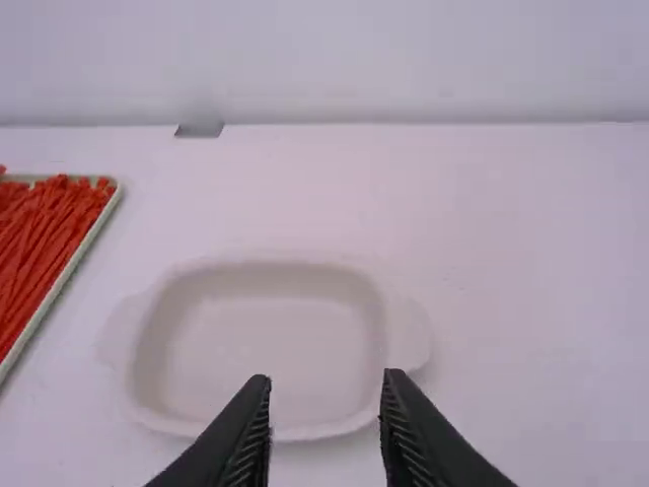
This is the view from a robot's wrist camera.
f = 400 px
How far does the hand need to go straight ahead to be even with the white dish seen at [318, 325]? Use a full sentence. Moving straight along its axis, the tool tip reaches the level of the white dish seen at [318, 325] after 19.9 cm.
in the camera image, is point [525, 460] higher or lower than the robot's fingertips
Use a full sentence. In the camera image, point [525, 460] appears lower than the robot's fingertips.
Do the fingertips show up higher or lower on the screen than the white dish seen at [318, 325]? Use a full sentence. In the picture, the fingertips appear lower than the white dish seen at [318, 325].
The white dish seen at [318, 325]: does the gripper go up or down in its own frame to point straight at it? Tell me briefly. It's down.
